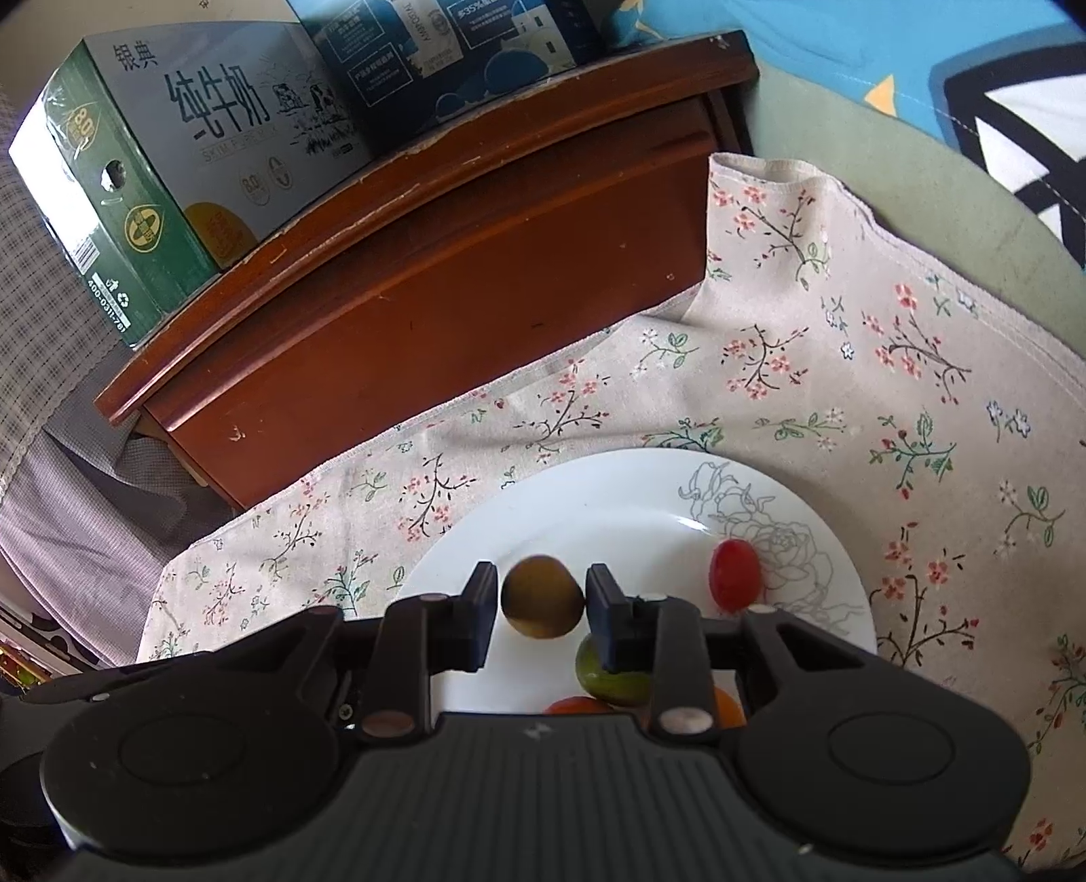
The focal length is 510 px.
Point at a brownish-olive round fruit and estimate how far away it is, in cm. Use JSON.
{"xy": [541, 595], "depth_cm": 13.3}
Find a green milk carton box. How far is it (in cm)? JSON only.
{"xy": [167, 148], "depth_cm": 19.4}
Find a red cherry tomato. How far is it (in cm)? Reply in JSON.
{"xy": [733, 568], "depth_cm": 16.8}
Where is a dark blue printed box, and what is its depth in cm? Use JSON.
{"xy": [420, 62], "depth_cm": 35.7}
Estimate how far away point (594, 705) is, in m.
0.149
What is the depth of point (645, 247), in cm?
27.5
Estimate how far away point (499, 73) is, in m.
0.353
